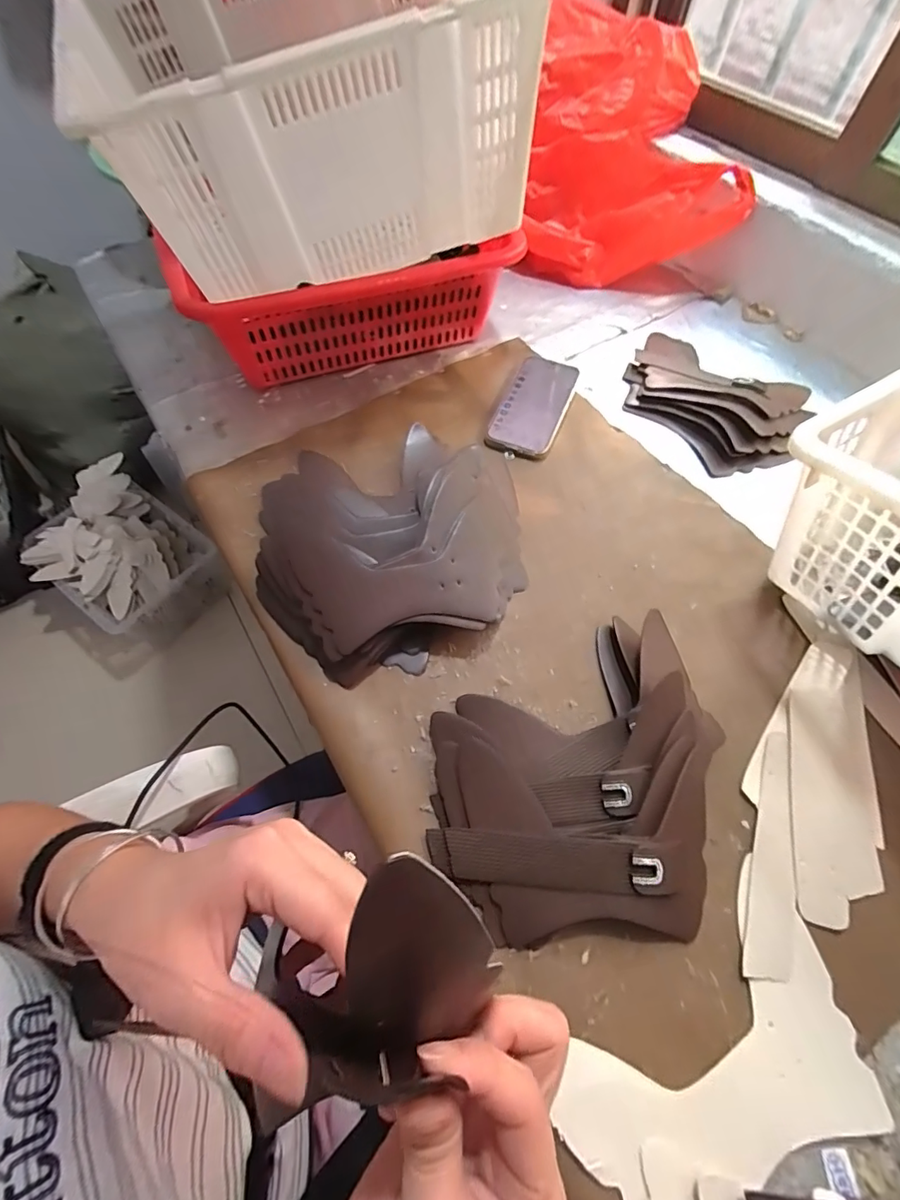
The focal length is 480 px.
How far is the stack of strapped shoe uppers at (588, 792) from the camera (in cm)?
35.9
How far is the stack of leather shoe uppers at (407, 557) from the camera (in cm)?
45.6
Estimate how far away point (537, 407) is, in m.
0.565
